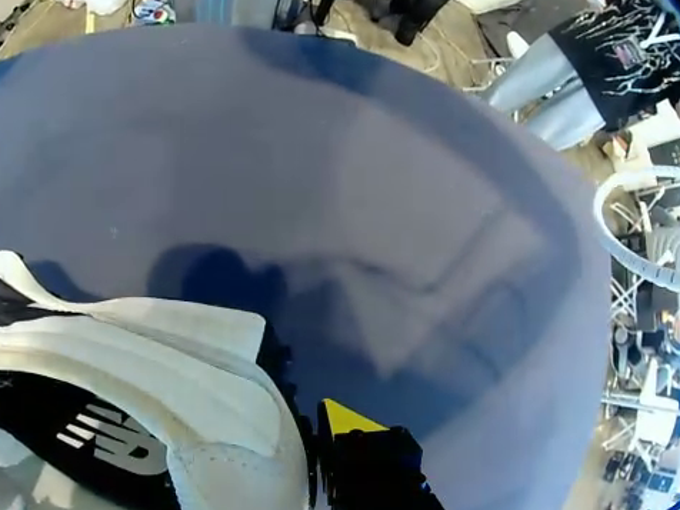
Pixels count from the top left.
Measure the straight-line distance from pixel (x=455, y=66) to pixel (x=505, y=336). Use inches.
Roughly 73.7 in.
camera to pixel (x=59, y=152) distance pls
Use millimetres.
Around 157 mm.
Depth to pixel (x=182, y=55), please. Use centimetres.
20.6 cm.
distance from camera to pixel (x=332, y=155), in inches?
About 9.2 in.
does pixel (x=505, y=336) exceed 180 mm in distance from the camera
yes
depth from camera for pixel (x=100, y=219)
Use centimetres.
It's roughly 16.6 cm from the lens.
